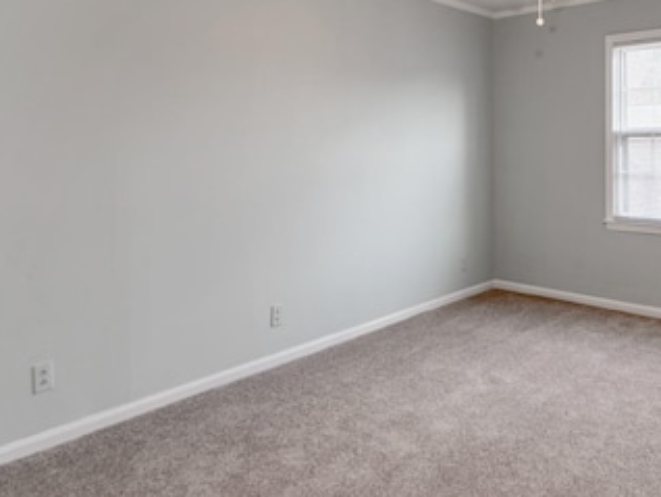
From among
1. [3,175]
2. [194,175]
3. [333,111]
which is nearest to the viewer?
[3,175]

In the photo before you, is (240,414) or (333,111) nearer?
(240,414)

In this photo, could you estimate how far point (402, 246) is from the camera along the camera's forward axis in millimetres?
4515

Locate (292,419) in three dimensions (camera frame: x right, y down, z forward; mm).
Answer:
(-151, 805, 3103)

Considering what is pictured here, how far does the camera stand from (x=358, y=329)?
4.27m

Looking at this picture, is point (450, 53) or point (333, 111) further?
point (450, 53)

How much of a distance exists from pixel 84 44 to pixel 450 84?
2.80m

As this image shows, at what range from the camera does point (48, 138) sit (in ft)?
9.42

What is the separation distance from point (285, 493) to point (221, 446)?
53 centimetres

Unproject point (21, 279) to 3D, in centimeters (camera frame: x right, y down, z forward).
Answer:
(-127, 11, 287)

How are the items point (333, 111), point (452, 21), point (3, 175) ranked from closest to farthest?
point (3, 175) → point (333, 111) → point (452, 21)

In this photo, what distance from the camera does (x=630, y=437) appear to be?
2.61 meters

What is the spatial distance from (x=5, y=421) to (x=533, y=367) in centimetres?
260

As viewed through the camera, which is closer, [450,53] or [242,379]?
[242,379]

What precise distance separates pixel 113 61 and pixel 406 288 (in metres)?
2.54

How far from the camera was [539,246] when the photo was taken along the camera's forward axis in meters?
4.96

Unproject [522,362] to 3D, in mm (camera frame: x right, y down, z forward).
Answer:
(1178, 682, 3593)

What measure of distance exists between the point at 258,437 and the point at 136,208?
1.24m

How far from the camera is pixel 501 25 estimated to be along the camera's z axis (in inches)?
195

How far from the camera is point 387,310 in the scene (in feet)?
14.7

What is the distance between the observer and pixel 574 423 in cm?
280

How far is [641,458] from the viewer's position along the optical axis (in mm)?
2434

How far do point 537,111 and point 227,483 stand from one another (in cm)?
369
